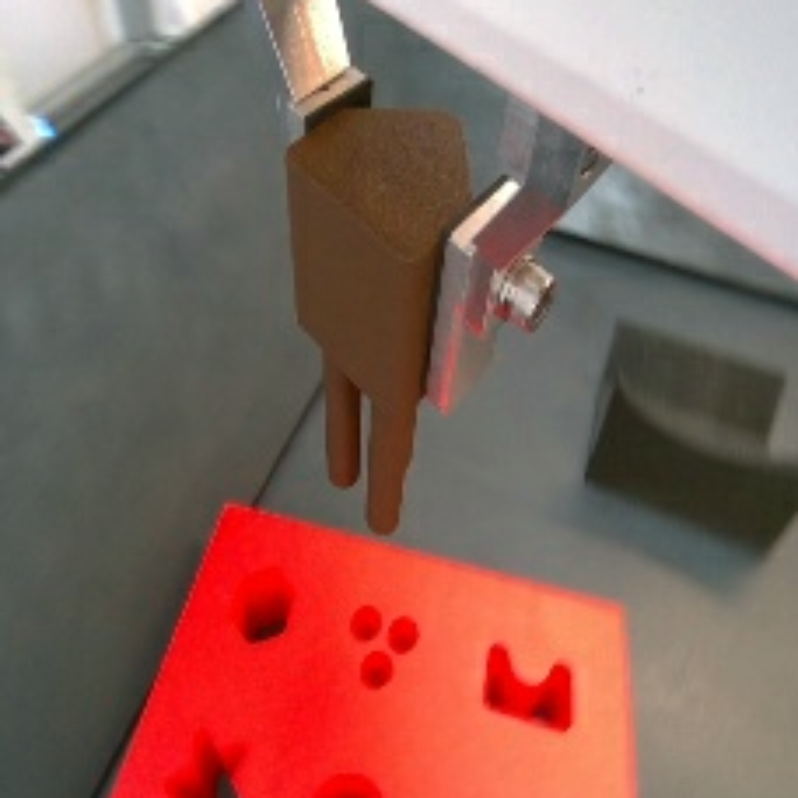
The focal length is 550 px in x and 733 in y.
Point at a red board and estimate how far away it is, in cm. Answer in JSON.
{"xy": [474, 715], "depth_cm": 26.4}
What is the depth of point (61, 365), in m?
0.32
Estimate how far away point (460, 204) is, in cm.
11.5
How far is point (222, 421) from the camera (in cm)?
38.0
